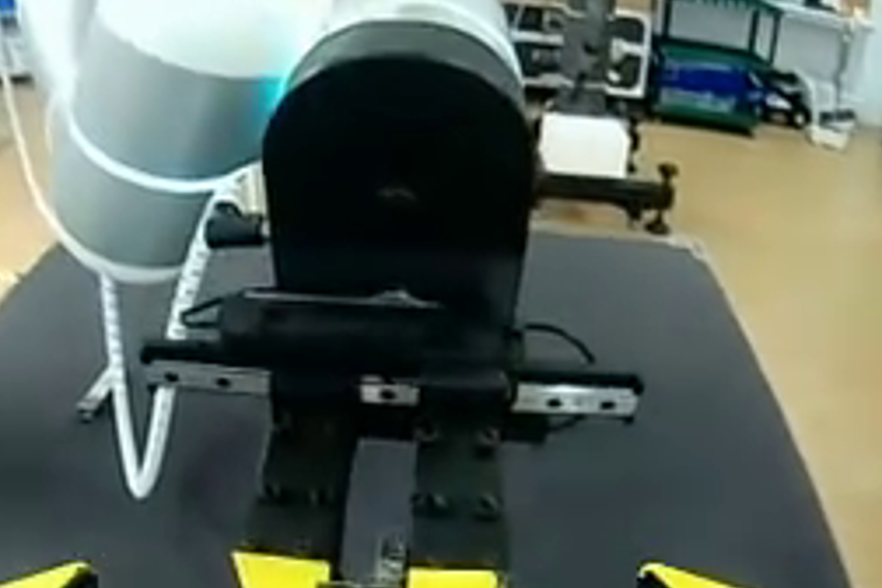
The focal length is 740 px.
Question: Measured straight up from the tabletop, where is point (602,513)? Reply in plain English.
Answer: Point (602,513) is 0 mm above the tabletop.

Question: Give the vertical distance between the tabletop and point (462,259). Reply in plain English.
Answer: Point (462,259) is 243 mm above the tabletop.

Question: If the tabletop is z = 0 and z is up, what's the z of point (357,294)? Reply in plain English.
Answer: Measured up from the tabletop, point (357,294) is at 229 mm.

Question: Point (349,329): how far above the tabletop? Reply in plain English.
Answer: Relative to the tabletop, the height of point (349,329) is 227 mm.

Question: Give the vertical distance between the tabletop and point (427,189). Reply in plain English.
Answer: Relative to the tabletop, the height of point (427,189) is 263 mm.

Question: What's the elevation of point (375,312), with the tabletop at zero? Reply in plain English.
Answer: Relative to the tabletop, the height of point (375,312) is 228 mm.

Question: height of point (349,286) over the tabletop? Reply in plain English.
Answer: Relative to the tabletop, the height of point (349,286) is 232 mm.

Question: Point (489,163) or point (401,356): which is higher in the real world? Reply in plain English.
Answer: The one that's higher is point (489,163).

